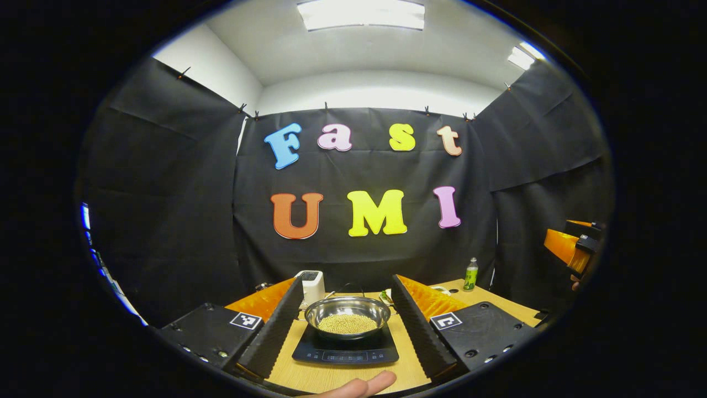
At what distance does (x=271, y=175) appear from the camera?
1.00m

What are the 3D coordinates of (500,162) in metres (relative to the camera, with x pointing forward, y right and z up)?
(0.881, 1.041, 0.310)

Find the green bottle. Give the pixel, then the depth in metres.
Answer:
(471, 275), 0.600 metres

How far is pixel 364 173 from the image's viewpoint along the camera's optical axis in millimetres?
1052

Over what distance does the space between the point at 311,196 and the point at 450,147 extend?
103.6 cm

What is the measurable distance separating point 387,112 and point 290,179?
88.3 centimetres

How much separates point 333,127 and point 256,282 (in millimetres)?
1243

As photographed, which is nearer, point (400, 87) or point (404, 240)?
point (404, 240)

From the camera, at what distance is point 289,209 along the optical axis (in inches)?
38.40

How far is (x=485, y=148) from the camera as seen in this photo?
1.03 meters

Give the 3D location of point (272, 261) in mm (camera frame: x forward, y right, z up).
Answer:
(894, -456, -392)

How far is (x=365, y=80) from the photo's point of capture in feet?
5.47

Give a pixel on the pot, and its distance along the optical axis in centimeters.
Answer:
[347, 317], 47.4 centimeters

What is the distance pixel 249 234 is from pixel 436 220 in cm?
111.9

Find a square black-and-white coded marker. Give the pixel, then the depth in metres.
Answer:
[246, 320], 0.062 metres

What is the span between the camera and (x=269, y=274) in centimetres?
88.0

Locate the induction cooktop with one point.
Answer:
(345, 354)

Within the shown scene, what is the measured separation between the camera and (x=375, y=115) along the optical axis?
1130 millimetres

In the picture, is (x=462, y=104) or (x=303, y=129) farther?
(x=462, y=104)

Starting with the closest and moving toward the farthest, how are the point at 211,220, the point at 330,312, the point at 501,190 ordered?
1. the point at 330,312
2. the point at 211,220
3. the point at 501,190

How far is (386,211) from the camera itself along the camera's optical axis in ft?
3.29
